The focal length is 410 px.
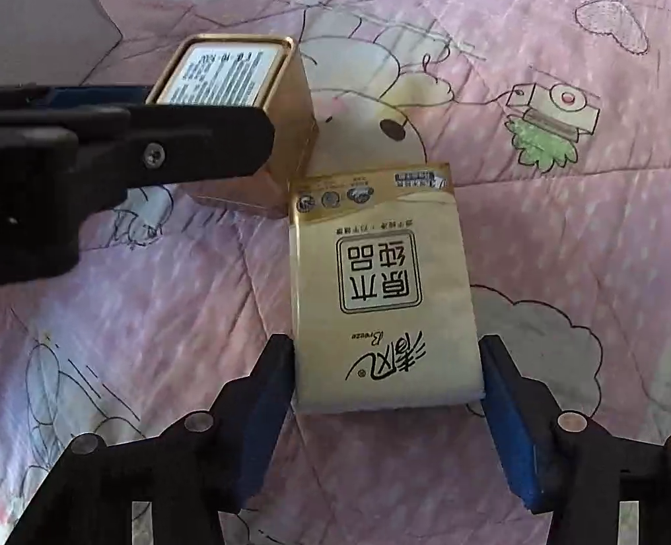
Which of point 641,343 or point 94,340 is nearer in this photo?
point 641,343

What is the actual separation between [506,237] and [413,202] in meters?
0.04

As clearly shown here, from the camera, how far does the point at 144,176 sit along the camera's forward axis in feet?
0.26

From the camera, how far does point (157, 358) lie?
145 millimetres

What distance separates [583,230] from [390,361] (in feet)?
0.30

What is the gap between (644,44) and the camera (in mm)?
150

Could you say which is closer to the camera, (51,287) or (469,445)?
(469,445)

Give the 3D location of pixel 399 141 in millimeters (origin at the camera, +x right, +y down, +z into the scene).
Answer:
(25, -52, 154)

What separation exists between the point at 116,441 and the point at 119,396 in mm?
19

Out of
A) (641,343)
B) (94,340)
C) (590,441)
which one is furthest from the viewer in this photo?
(94,340)

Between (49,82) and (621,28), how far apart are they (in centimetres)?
33.9

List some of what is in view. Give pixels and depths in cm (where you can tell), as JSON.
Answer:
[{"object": "white cardboard box", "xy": [9, 9]}, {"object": "beige tissue pack", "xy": [381, 291], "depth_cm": 11.0}, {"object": "tin", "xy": [232, 81], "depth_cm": 11.4}]

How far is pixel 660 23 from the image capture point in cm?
15.2

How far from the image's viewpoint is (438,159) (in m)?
0.15

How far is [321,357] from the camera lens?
0.11 meters

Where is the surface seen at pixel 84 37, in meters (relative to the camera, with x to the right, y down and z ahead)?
(-0.162, -0.138, 0.186)

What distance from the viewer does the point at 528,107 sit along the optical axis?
5.89 inches

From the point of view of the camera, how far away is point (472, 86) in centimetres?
15.6
